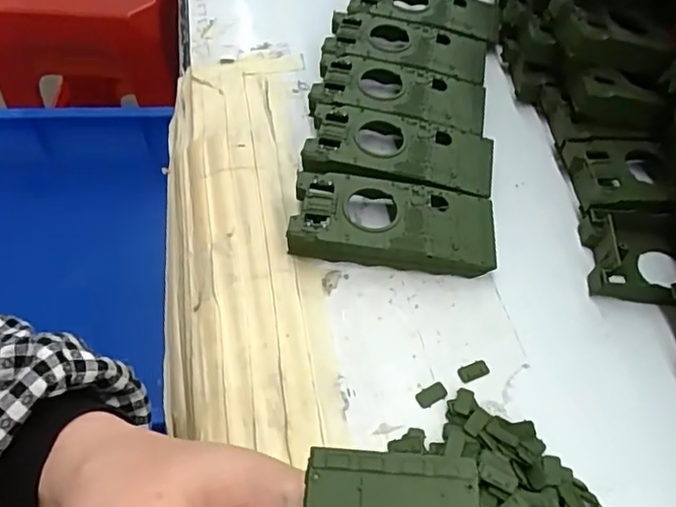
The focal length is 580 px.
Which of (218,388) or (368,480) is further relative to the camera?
(218,388)

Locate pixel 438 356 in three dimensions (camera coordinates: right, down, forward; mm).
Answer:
(47, 48, 274)

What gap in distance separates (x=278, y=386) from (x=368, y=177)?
0.12 m

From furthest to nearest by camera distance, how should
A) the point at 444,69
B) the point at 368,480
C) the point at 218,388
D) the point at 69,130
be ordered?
the point at 69,130
the point at 444,69
the point at 218,388
the point at 368,480

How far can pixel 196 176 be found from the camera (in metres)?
0.33

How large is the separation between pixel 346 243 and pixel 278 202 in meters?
0.06

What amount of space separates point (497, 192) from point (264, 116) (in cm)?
14.8

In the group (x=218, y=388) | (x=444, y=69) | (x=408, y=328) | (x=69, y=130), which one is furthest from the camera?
(x=69, y=130)

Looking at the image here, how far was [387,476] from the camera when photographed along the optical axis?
0.15 m

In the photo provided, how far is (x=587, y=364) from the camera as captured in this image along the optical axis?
277mm

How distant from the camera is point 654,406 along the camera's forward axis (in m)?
0.26

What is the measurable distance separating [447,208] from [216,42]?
212mm

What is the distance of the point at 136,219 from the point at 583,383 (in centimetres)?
55.8

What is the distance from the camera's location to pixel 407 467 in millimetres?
156

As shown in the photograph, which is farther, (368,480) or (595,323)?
(595,323)

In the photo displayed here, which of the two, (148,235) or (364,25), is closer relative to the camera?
(364,25)

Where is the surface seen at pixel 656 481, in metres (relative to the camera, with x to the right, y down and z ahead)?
(0.133, 0.095, 0.243)

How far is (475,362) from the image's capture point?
272 mm

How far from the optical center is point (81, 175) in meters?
0.70

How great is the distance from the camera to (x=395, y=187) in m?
0.31

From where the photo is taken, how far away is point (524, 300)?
0.29m

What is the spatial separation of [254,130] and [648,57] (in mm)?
230

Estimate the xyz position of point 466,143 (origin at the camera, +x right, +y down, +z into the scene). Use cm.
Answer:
(7.4, -6.4, 33.7)
